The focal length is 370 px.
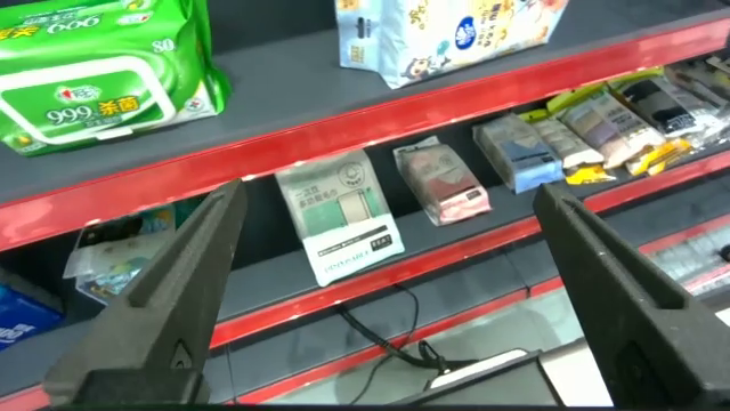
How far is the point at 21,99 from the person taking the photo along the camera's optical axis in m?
0.296

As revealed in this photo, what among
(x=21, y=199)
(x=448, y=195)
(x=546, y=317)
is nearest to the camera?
(x=21, y=199)

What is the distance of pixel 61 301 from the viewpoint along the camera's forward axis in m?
0.703

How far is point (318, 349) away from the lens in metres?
1.034

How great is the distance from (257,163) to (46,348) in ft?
2.119

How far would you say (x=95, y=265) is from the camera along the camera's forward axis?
1.715 feet

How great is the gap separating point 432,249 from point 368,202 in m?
0.163

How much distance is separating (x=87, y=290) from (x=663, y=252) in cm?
163.3

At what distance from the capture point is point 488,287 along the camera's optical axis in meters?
1.141

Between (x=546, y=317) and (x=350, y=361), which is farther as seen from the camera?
(x=546, y=317)

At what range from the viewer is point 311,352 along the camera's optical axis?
1.030 meters

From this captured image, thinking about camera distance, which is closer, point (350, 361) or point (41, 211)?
point (41, 211)

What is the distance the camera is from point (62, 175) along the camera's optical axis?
344mm

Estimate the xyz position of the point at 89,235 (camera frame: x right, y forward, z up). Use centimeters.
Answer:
(-40.3, 55.1, -3.5)

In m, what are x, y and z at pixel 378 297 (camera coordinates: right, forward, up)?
(0.043, 1.106, -0.252)

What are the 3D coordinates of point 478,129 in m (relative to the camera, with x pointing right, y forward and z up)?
(0.278, 0.908, 0.199)

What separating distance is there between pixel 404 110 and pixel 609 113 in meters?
0.739

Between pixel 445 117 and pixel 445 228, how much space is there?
0.410m

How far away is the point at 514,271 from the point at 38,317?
1.163 m

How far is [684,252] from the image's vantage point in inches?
51.66

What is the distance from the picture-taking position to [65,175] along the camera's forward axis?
0.344 metres

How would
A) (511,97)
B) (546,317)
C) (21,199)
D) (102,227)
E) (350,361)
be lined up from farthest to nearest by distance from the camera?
(546,317) > (350,361) > (102,227) > (511,97) > (21,199)

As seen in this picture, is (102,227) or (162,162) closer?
(162,162)
